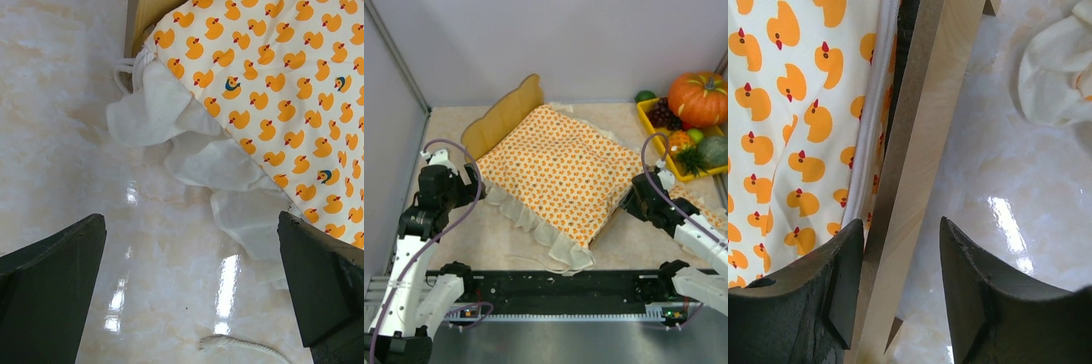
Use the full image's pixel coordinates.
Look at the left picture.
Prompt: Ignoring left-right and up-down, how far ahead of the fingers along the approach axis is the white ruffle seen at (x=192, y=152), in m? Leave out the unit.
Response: 0.113

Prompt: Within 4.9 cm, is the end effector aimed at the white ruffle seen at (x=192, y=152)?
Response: no

